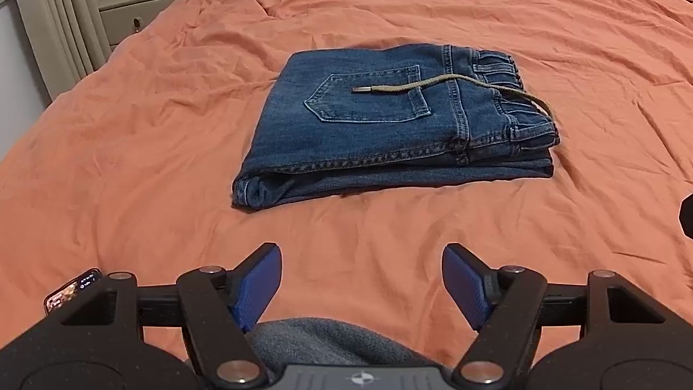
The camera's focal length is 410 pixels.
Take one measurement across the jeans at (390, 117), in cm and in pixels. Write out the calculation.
Real span ≈ 32.3 cm
Endpoints: (255, 133), (531, 102)
Span in pixels = √((531 - 255)² + (133 - 102)²) = 278 px
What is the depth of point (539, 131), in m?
0.411
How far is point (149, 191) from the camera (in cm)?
40.9
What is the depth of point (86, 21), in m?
1.265
